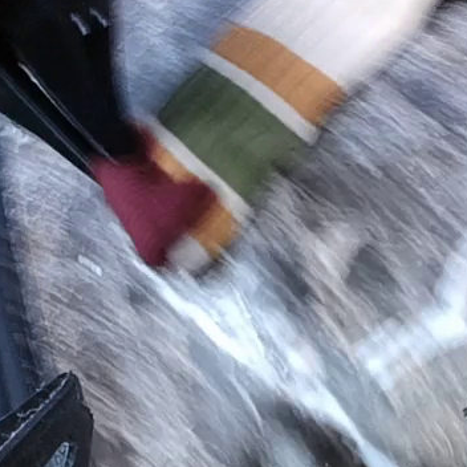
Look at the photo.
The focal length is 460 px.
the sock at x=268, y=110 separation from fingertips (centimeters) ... 10.8
